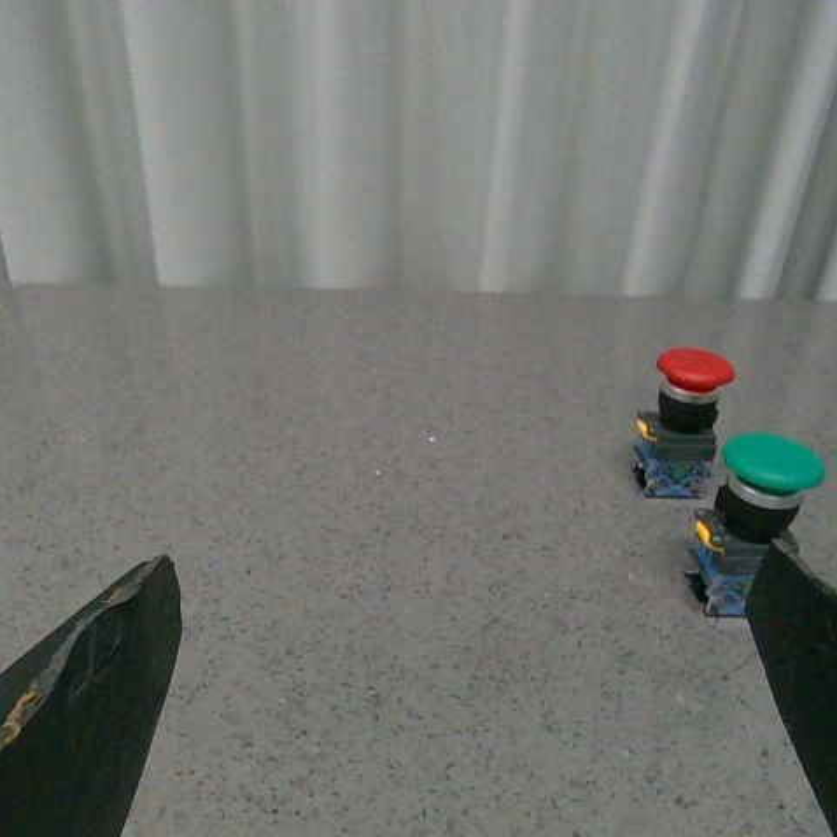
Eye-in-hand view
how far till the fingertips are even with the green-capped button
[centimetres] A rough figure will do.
approximately 15 centimetres
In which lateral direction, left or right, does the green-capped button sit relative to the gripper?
right
